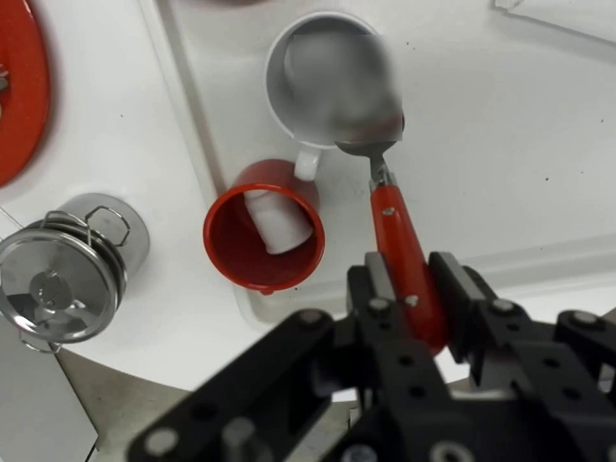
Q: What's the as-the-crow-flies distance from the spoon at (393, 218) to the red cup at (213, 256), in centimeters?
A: 21.4 cm
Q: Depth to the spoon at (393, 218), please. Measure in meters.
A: 0.185 m
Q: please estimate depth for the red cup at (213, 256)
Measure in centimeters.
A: 36.8 cm
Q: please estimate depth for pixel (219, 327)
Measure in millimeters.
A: 500 mm
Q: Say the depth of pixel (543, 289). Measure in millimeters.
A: 440 mm
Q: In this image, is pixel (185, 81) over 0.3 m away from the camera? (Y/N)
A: Y
